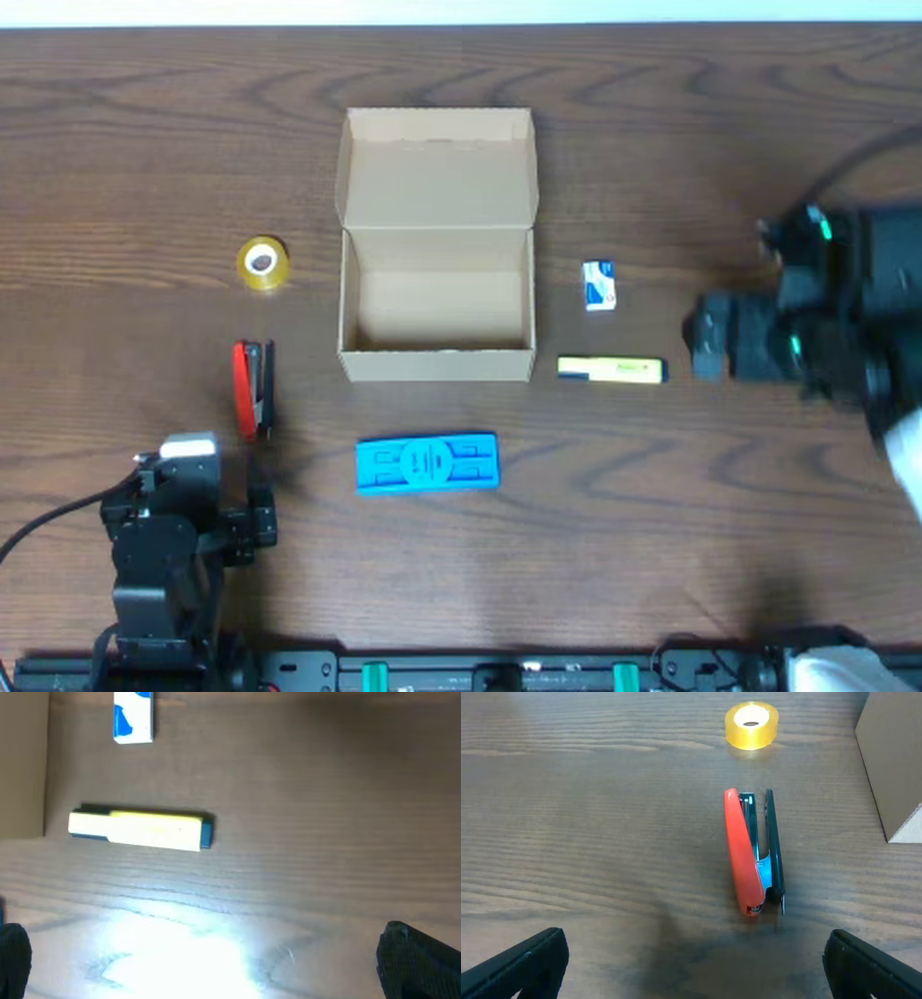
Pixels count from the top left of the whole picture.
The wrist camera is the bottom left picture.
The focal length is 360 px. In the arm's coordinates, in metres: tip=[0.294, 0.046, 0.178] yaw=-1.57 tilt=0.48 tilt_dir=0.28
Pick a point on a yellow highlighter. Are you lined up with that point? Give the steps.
Yellow highlighter: pixel (141, 830)
Where the gripper would land: (236, 871)
Offset right in the picture ≈ -0.075 m
Offset up in the picture ≈ 0.033 m
Picture right, in the arm's axes = (cos(yaw), sin(yaw)) = (cos(-1.57), sin(-1.57)) = (0.001, -1.000)
Picture up, in the arm's axes = (-sin(yaw), cos(yaw)) = (1.000, 0.001)
Move = offset right × picture right + offset up × picture up = -0.075 × (0.001, -1.000) + 0.033 × (1.000, 0.001) = (0.033, 0.075) m
Target = tip + move = (0.294, 0.046) + (0.033, 0.075) = (0.327, 0.121) m
Length of the move = √(0.033² + 0.075²) = 0.082 m
Lined up (within 0.02 m)? 0.082 ≥ 0.02, so no
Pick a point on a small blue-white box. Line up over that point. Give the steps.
Small blue-white box: pixel (135, 707)
Where the gripper would land: (236, 871)
Offset right in the picture ≈ -0.079 m
Offset up in the picture ≈ 0.129 m
Picture right, in the arm's axes = (cos(yaw), sin(yaw)) = (cos(-1.57), sin(-1.57)) = (0.001, -1.000)
Picture up, in the arm's axes = (-sin(yaw), cos(yaw)) = (1.000, 0.001)
Move = offset right × picture right + offset up × picture up = -0.079 × (0.001, -1.000) + 0.129 × (1.000, 0.001) = (0.129, 0.079) m
Target = tip + move = (0.294, 0.046) + (0.129, 0.079) = (0.423, 0.125) m
Length of the move = √(0.129² + 0.079²) = 0.151 m
Lined up already (within 0.02 m)? 0.151 ≥ 0.02, so no
